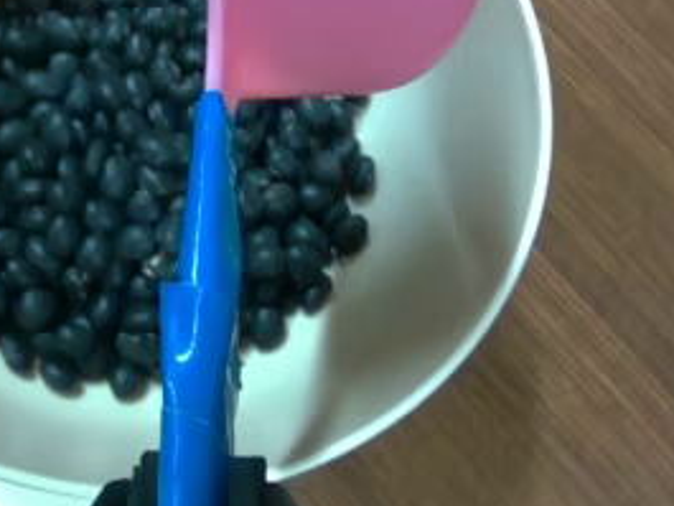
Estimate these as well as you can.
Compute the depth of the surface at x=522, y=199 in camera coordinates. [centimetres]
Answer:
17.5
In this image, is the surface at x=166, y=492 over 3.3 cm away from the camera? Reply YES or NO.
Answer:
YES.
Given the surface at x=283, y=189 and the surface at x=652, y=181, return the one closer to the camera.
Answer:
surface at x=283, y=189
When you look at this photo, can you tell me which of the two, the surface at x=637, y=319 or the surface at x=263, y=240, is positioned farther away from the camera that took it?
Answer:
surface at x=637, y=319
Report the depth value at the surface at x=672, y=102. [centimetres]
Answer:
31.3
